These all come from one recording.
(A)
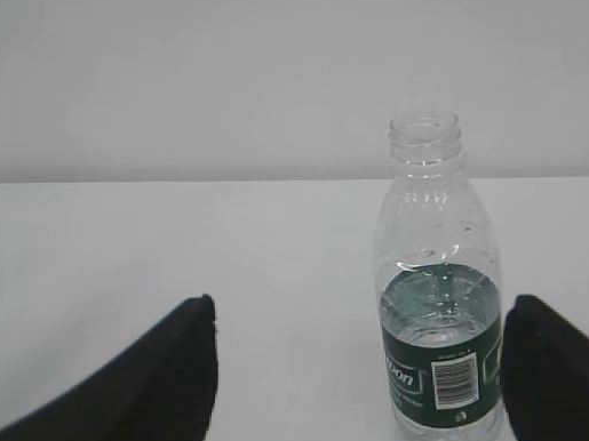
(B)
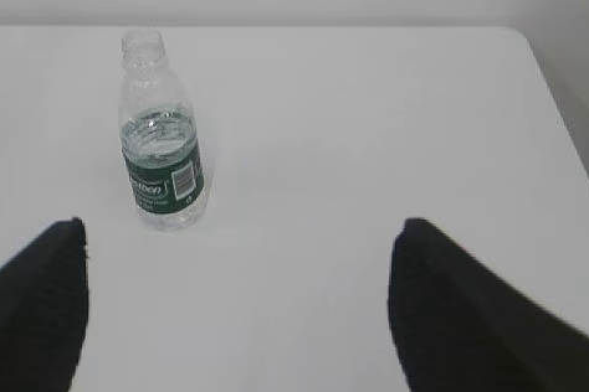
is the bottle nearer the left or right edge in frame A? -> Right
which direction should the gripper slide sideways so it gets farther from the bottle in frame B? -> Right
